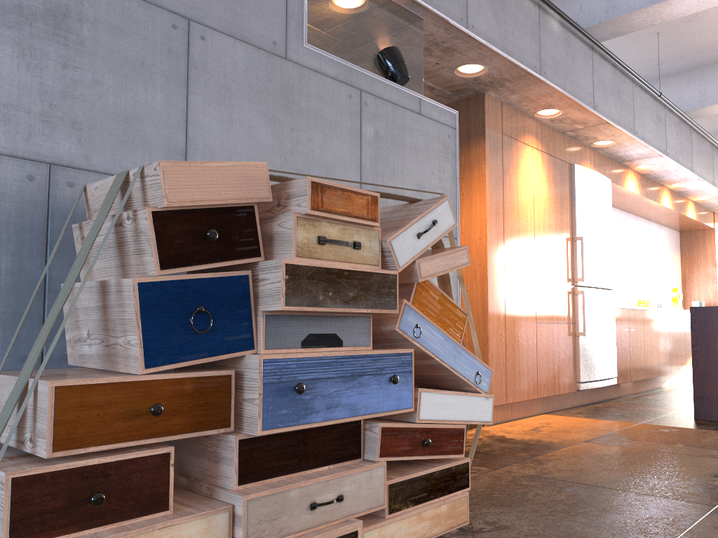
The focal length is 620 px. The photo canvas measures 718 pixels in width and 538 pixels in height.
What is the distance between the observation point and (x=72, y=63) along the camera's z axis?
7.06 feet

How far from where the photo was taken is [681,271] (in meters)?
10.6

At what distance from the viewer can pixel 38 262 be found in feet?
6.68

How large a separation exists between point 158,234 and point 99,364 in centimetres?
42

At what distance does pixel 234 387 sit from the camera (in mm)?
1784

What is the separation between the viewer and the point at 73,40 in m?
2.16

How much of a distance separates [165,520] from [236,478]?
24cm

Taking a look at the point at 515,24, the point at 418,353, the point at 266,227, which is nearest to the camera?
the point at 266,227

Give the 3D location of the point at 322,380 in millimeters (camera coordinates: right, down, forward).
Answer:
(-196, 309, 1952)

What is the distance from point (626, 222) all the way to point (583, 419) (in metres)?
4.43

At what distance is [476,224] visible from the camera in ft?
16.7

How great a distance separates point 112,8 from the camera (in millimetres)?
2270

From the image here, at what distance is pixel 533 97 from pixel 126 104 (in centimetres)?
377

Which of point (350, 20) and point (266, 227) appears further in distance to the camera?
point (350, 20)

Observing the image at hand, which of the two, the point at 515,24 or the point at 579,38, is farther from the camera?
the point at 579,38

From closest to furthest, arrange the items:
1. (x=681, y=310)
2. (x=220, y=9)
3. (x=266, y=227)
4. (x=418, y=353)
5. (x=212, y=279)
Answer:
1. (x=212, y=279)
2. (x=266, y=227)
3. (x=418, y=353)
4. (x=220, y=9)
5. (x=681, y=310)

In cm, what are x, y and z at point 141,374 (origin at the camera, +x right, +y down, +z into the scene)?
(-62, 23, 158)

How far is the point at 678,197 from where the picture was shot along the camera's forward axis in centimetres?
893

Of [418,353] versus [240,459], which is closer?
[240,459]

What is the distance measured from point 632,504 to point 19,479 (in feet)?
7.85

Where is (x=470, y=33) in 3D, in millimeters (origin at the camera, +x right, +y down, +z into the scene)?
(559, -1633, 4075)

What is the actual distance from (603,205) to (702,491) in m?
4.24

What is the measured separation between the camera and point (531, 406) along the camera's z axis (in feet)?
18.1
